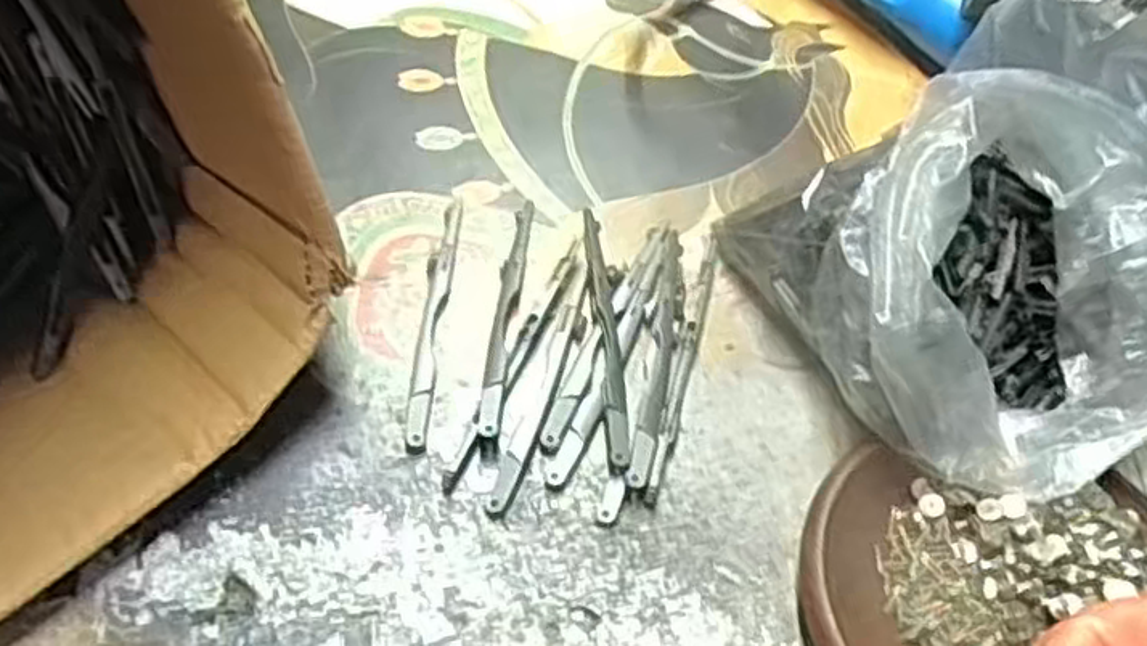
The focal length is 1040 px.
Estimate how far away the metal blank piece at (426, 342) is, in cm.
35.3
